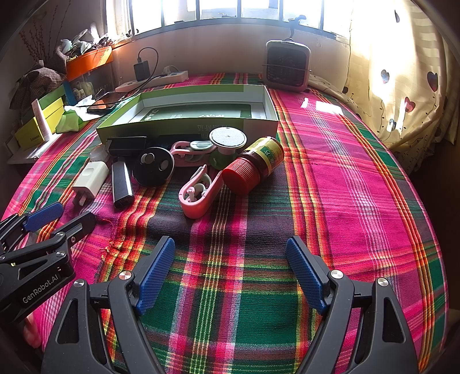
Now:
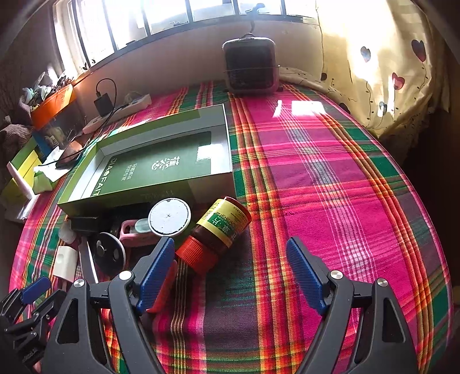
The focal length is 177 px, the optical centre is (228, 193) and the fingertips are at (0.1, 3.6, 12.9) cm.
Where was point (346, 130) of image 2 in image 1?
[358, 129]
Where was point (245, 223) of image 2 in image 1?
[281, 161]
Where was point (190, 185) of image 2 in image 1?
[244, 124]
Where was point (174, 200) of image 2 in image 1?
[232, 129]
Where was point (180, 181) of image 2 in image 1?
[237, 118]
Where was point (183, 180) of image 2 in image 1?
[239, 118]
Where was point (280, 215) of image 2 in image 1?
[307, 163]
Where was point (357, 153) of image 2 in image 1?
[365, 144]
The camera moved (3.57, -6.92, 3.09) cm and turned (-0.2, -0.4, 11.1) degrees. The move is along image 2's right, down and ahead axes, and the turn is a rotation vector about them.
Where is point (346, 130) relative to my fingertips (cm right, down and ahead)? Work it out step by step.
Match in image 1: (358, 129)
Lens distortion: too large to triangulate
Estimated depth ≈ 22.2 cm
Right of the camera ≈ 18.6 cm
Down from the camera ≈ -10.0 cm
Offset = (right, down, depth) − fingertips = (18.6, -10.0, 22.2) − (0.1, 3.6, 12.9) = (18.5, -13.6, 9.3) cm
Between the fingers? no
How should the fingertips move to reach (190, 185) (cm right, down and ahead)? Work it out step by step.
Match in image 1: (244, 124)
Lens distortion: small
Corrected for the turn = (244, 124) rotated by (0.2, 0.4, -11.1) degrees = (232, 121)
Parallax in y = 121 − 185 = -64 px
Pixels from centre = 121 − 193 = -72 px
Depth = (focal length × move down − pixels from centre × move ahead) / parallax = (177 × (-6.92) − (-72) × 3.09) / (-64) = (-1224.84 − (-222.48)) / (-64) = -1002.36 / (-64) = 15.7 cm
Right of the camera = (x − centre x) × depth / focal length = (190 − 228) × 15.7 / 177 = -3.4 cm
Down from the camera = (y − centre y) × depth / focal length = (185 − 193) × 15.7 / 177 = -0.7 cm
Offset = (right, down, depth) − fingertips = (-3.4, -0.7, 15.7) − (0.1, 3.6, 12.9) = (-3.5, -4.3, 2.8) cm
Between the fingers? no
